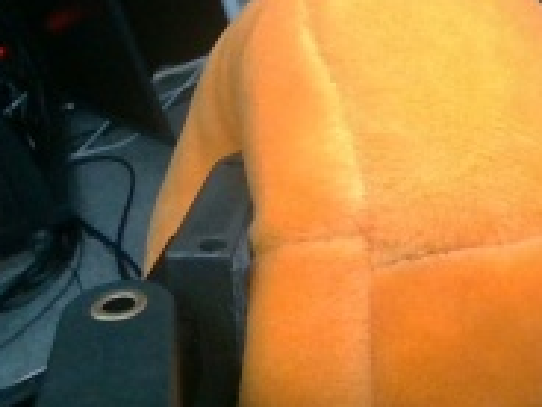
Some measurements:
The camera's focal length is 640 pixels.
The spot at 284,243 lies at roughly 8 cm from the camera.
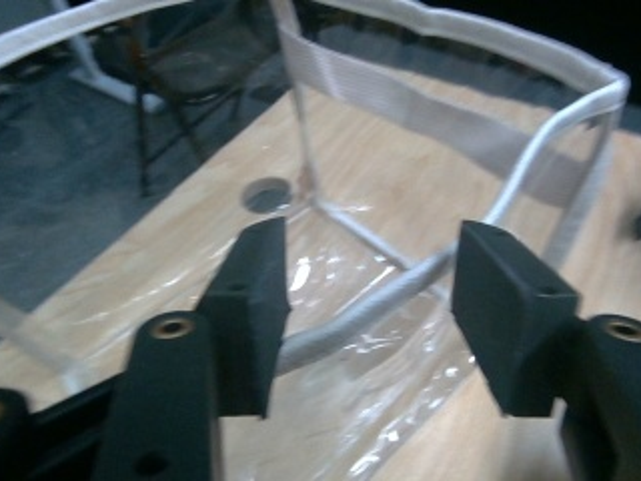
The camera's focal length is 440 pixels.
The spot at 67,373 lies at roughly 32 cm from the camera.
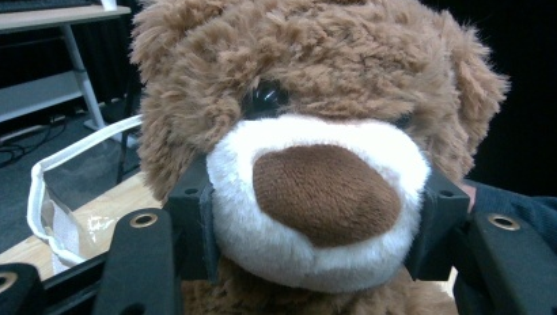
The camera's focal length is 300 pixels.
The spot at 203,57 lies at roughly 9 cm from the camera.
